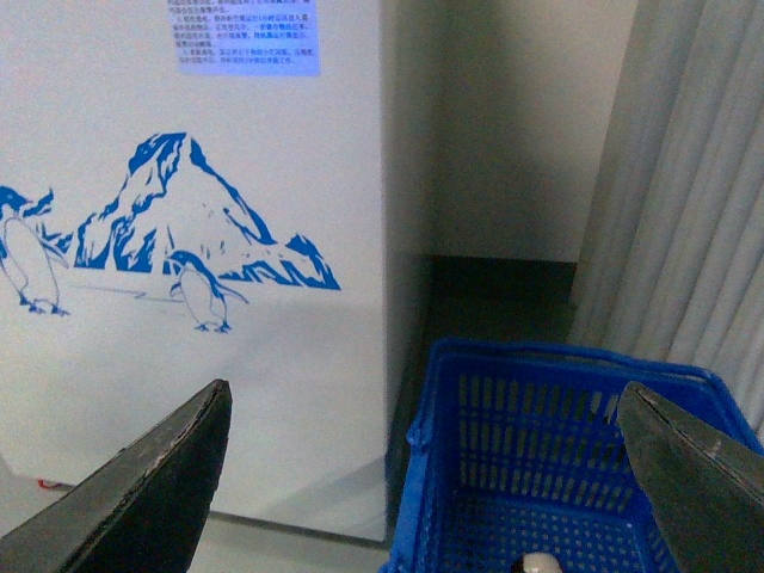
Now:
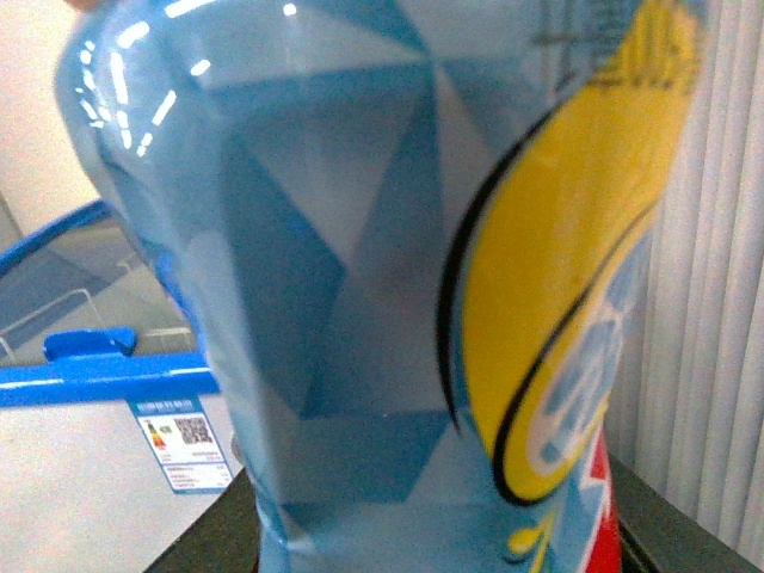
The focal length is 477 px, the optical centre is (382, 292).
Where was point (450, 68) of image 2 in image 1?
out of view
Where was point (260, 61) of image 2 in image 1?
out of view
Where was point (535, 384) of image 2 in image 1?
moved
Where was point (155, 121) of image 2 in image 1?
out of view
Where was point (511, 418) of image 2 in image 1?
moved
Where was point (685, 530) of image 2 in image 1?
on the gripper
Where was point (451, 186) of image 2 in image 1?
out of view
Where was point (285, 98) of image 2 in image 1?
out of view
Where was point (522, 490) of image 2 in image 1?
moved
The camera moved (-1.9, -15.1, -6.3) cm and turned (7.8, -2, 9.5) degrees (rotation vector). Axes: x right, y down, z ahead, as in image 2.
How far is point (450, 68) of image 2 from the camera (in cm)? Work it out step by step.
Match in image 1: out of view, so can't triangulate
Estimated depth: about 4.6 cm
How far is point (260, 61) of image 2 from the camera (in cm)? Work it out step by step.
Match in image 1: out of view, so can't triangulate
Estimated depth: about 4.7 cm
